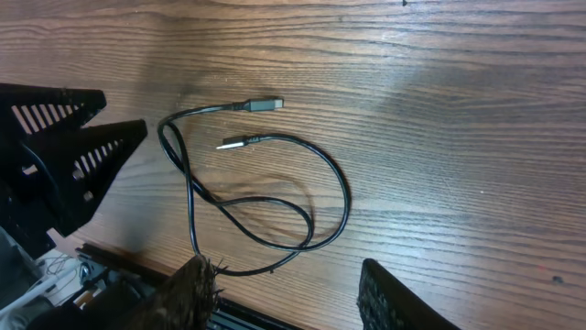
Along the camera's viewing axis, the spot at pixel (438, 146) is 8.6 inches out.
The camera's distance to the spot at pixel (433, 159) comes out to 8.8 inches.
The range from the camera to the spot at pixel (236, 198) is 13.0 inches.
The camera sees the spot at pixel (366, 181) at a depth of 10.0 inches.
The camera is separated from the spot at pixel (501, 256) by 9.1 inches.
